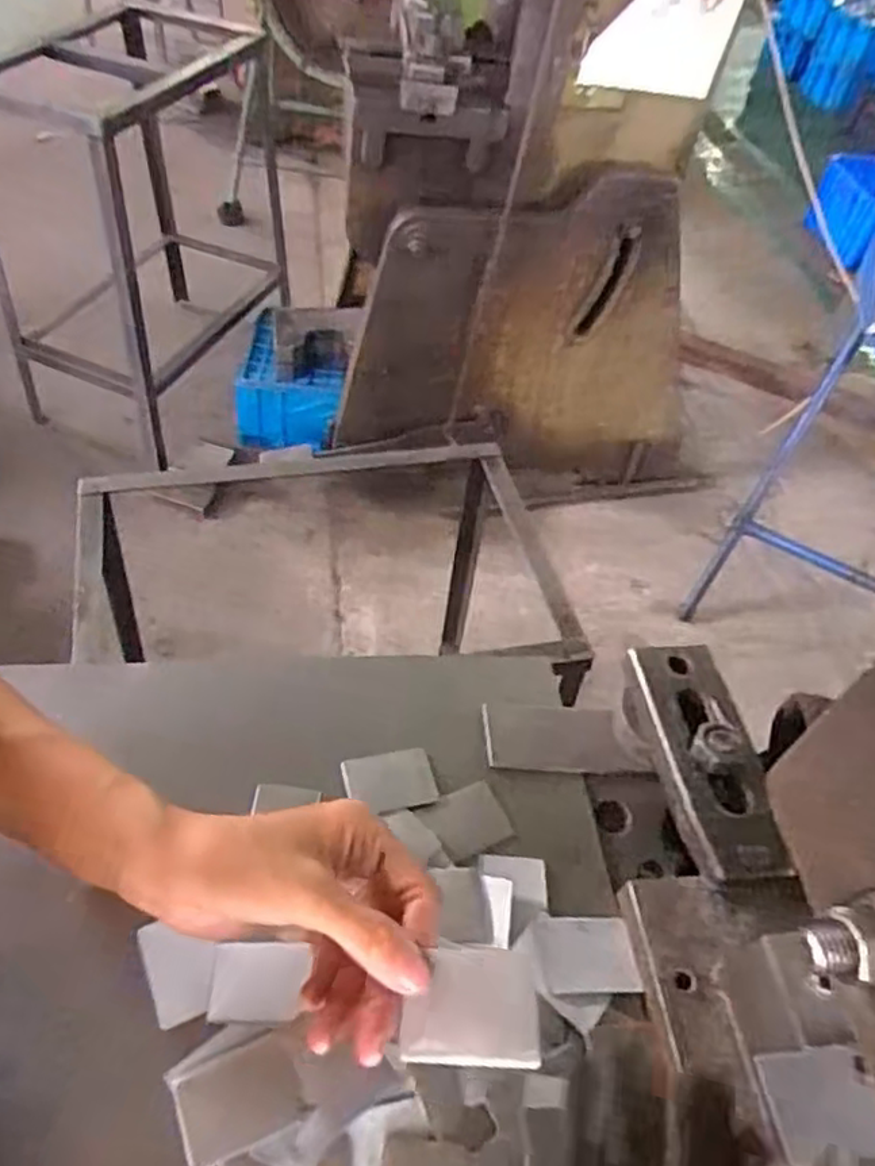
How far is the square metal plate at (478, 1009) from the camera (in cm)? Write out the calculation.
Endpoints: (401, 1011), (539, 1011)
Real size: about 4.8 cm
Size in the image = 539 - 401 = 138 px
Focal length: about 800 px
Depth = focal length * real size / size in the image = 800 * 4.8 / 138 = 27.8 cm
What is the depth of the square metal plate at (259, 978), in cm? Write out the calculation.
Endpoints: (212, 978), (308, 978)
Real size: about 4.5 cm
Size in the image = 308 - 212 = 96 px
Depth = focal length * real size / size in the image = 800 * 4.5 / 96 = 37.5 cm
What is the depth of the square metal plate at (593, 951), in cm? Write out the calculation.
Endpoints: (533, 956), (635, 956)
Real size: about 5.0 cm
Size in the image = 635 - 533 = 102 px
Depth = focal length * real size / size in the image = 800 * 5.0 / 102 = 39.2 cm
